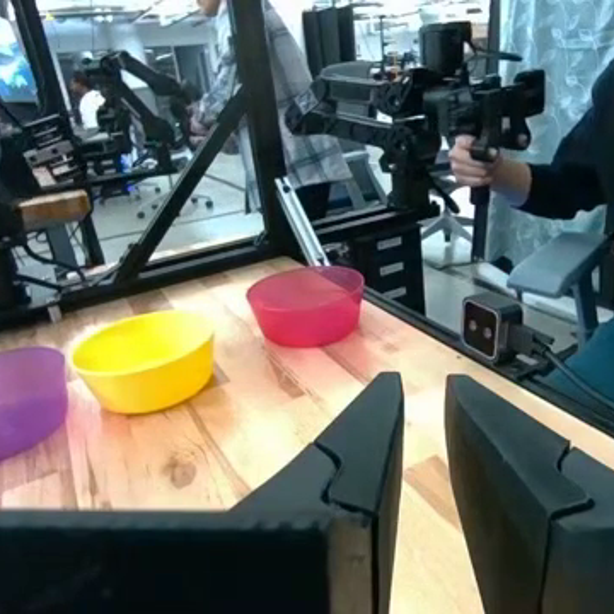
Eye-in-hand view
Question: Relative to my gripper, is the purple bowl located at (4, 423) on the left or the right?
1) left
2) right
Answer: 1)

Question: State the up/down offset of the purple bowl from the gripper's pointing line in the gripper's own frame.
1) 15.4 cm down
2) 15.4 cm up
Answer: 1)

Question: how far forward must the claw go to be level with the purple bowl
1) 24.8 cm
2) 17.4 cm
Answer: 1)

